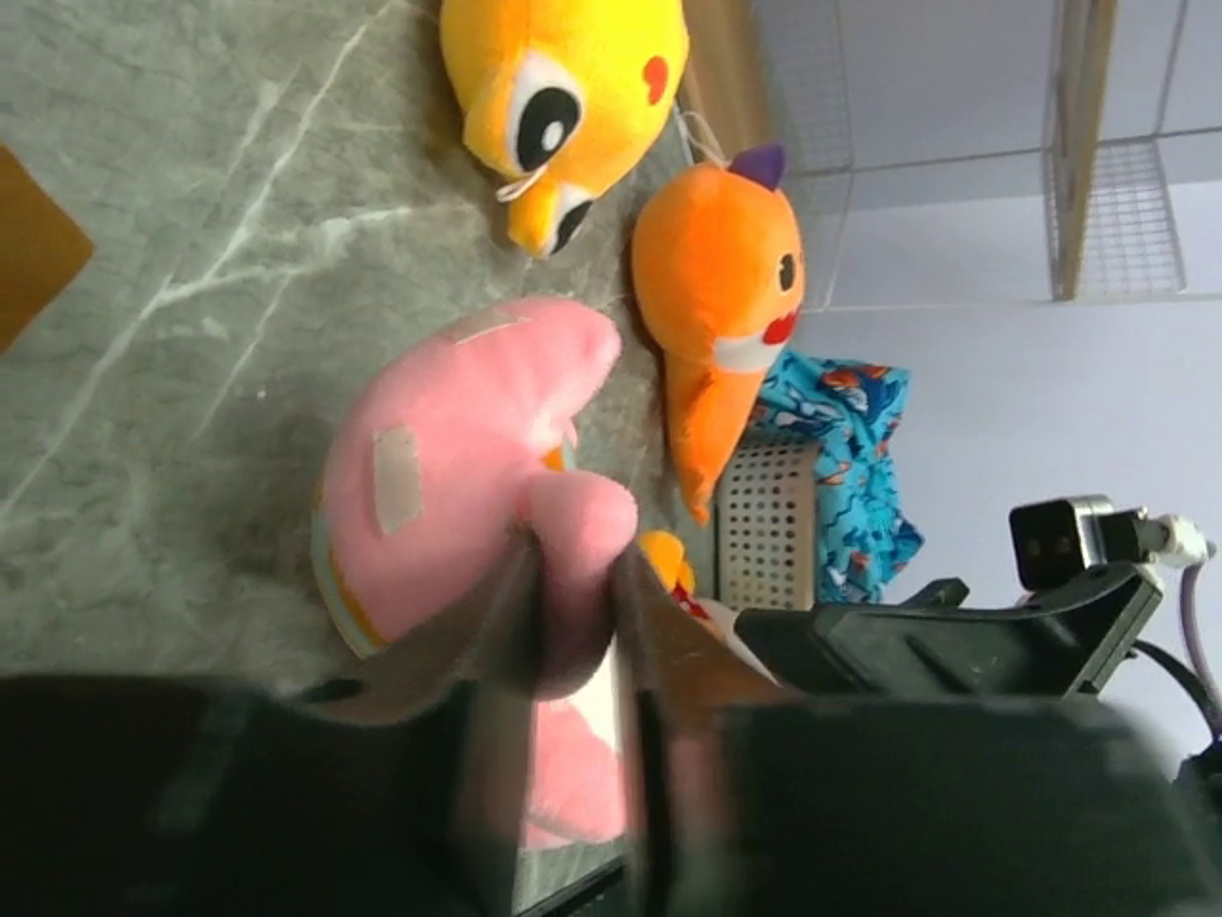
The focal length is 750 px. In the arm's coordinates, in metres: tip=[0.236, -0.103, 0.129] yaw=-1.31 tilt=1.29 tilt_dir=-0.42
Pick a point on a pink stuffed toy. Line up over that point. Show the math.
Pink stuffed toy: at (440, 459)
Going straight down, the gripper lands at: (178, 517)
Error right in the image ≈ -0.008 m (as if seen from straight overhead; perspective puts the point's pixel right of the landing spot)
Error up in the image ≈ 0.018 m
Image right, in the arm's axes = (cos(yaw), sin(yaw)) = (cos(-1.31), sin(-1.31)) = (0.258, -0.966)
Image up, in the arm's axes = (-sin(yaw), cos(yaw)) = (0.966, 0.258)
Move = error right × image right + error up × image up = -0.008 × (0.258, -0.966) + 0.018 × (0.966, 0.258) = (0.015, 0.012) m
New position = tip + move = (0.236, -0.103) + (0.015, 0.012) = (0.251, -0.091) m
Distance to move = √(0.015² + 0.012²) = 0.019 m
Lined up to begin with (within 0.02 m)? 0.019 < 0.02, so yes
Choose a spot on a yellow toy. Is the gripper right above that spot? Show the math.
Yellow toy: at (566, 85)
Going straight down, the gripper lands at: (178, 517)
Error right in the image ≈ 0.088 m
Error up in the image ≈ 0.138 m
Image right, in the arm's axes = (cos(yaw), sin(yaw)) = (cos(-1.31), sin(-1.31)) = (0.258, -0.966)
Image up, in the arm's axes = (-sin(yaw), cos(yaw)) = (0.966, 0.258)
Move = error right × image right + error up × image up = 0.088 × (0.258, -0.966) + 0.138 × (0.966, 0.258) = (0.156, -0.049) m
New position = tip + move = (0.236, -0.103) + (0.156, -0.049) = (0.392, -0.152) m
Distance to move = √(0.156² + (-0.049)²) = 0.164 m
Lined up (within 0.02 m)? 0.164 ≥ 0.02, so no
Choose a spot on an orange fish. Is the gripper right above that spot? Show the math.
Orange fish: at (718, 266)
Going straight down, the gripper lands at: (178, 517)
Error right in the image ≈ 0.258 m
Error up in the image ≈ 0.113 m
Image right, in the arm's axes = (cos(yaw), sin(yaw)) = (cos(-1.31), sin(-1.31)) = (0.258, -0.966)
Image up, in the arm's axes = (-sin(yaw), cos(yaw)) = (0.966, 0.258)
Move = error right × image right + error up × image up = 0.258 × (0.258, -0.966) + 0.113 × (0.966, 0.258) = (0.176, -0.220) m
New position = tip + move = (0.236, -0.103) + (0.176, -0.220) = (0.412, -0.323) m
Distance to move = √(0.176² + (-0.220)²) = 0.282 m
Lined up (within 0.02 m)? 0.282 ≥ 0.02, so no
